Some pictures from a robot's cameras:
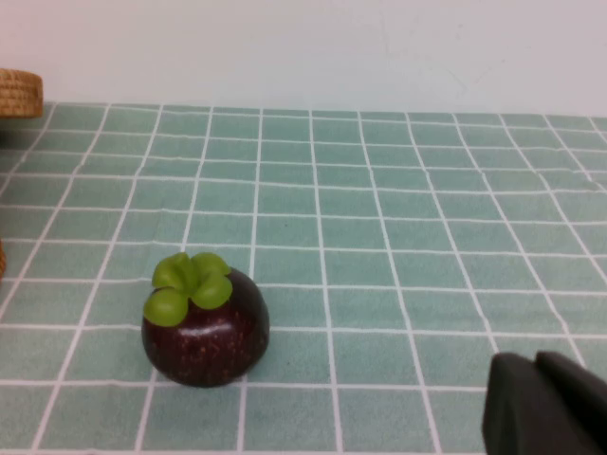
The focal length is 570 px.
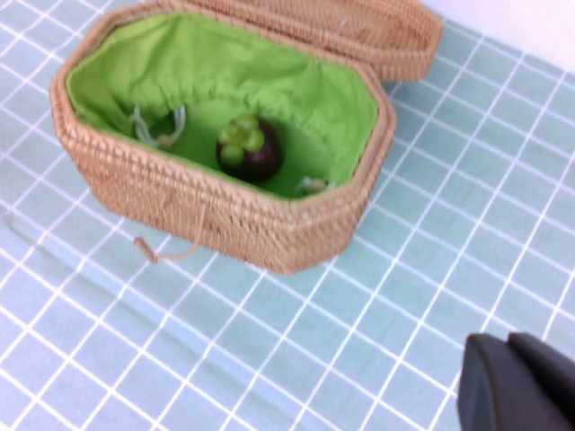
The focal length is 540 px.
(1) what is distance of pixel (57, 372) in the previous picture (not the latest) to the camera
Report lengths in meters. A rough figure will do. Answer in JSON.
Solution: {"value_m": 0.33}
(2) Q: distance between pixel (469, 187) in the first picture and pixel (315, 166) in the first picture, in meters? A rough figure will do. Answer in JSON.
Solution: {"value_m": 0.14}
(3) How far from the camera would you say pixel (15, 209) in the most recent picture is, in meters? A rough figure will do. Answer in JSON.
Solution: {"value_m": 0.48}
